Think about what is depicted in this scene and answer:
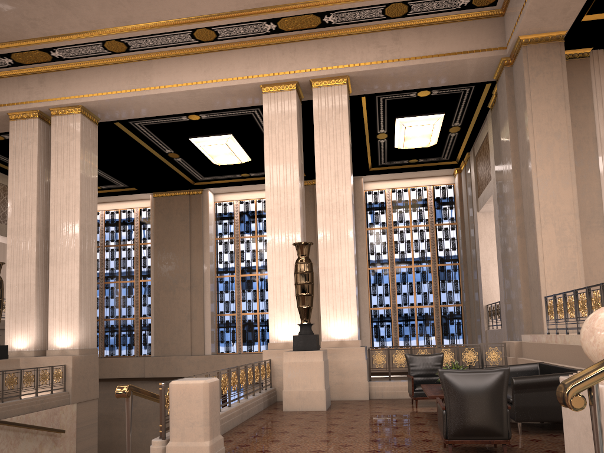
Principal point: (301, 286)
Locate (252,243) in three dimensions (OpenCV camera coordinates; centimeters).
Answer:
(-171, -149, 1808)

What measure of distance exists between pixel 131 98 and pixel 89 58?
1.23m

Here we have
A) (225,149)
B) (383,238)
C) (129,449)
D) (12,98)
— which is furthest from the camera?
(383,238)

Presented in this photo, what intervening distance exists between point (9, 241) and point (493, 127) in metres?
11.0

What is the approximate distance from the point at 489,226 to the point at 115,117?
10.00 meters

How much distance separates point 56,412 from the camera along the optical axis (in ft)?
32.7

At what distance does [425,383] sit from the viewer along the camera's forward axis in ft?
28.4

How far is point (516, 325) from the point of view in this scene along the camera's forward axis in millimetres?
9937

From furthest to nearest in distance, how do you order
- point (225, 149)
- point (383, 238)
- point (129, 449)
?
point (383, 238) → point (225, 149) → point (129, 449)

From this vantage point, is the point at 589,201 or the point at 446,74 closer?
the point at 589,201

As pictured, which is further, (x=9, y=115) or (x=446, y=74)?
(x=9, y=115)

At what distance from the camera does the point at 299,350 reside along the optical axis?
859 centimetres

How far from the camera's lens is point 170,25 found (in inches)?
394

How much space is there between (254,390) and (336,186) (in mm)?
4326

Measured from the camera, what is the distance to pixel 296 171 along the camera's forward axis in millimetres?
10399

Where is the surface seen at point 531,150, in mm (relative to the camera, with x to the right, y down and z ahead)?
(3991, -2353, 9028)

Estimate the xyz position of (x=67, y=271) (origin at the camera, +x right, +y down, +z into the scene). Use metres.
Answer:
(-4.97, -0.31, 11.01)

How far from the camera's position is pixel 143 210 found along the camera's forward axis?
18.9 metres

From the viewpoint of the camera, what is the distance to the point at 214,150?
14.1 metres

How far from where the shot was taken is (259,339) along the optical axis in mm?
17724

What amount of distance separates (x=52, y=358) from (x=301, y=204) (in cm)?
594

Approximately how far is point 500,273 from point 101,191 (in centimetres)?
1350

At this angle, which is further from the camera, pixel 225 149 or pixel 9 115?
pixel 225 149
